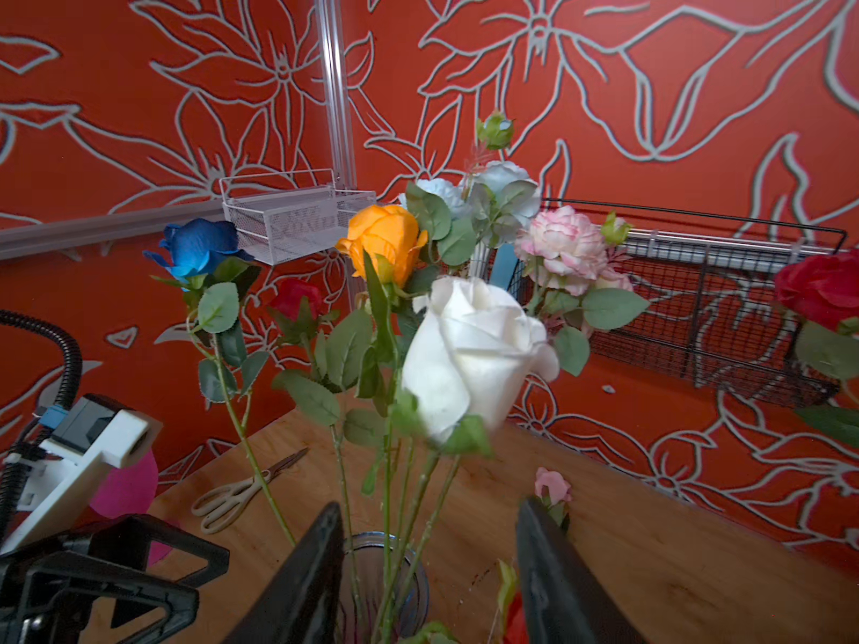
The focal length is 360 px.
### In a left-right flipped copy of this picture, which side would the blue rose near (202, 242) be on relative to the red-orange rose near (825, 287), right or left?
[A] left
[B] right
B

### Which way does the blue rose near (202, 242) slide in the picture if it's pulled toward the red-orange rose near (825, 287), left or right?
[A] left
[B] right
B

